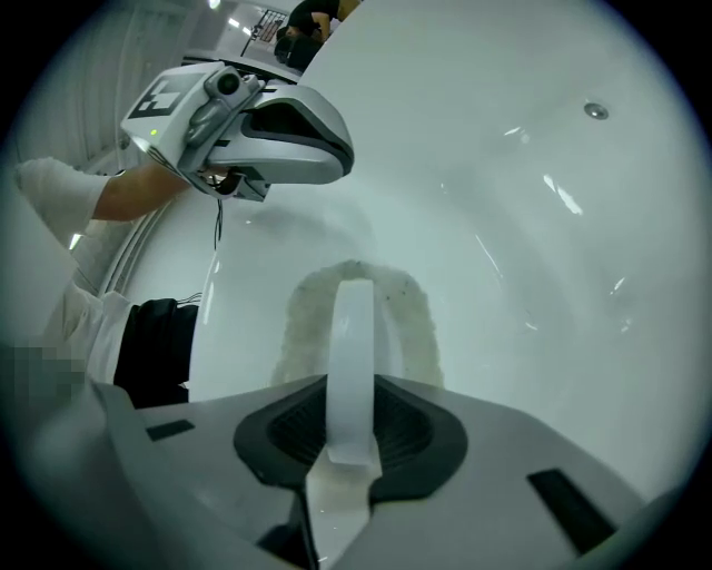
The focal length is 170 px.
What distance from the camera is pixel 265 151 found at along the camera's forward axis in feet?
0.280

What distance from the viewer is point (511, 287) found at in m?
0.254

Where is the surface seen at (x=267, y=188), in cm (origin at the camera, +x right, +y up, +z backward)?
(-10.2, 11.7, -16.3)

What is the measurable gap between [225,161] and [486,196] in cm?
47.1

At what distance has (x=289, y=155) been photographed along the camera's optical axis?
8.6 centimetres

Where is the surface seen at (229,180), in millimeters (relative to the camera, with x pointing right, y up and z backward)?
(-118, 103, -119)

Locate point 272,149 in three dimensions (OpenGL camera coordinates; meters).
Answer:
(-0.056, 0.094, -0.085)

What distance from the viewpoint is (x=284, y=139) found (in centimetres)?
8.6

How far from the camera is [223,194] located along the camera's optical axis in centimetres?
12.0

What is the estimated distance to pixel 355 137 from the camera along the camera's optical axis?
12.94 inches

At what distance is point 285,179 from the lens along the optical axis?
0.343 ft

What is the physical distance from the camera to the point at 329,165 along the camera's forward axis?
9.1 centimetres

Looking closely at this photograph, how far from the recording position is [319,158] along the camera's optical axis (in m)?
0.088

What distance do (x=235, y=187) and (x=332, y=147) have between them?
0.106 metres
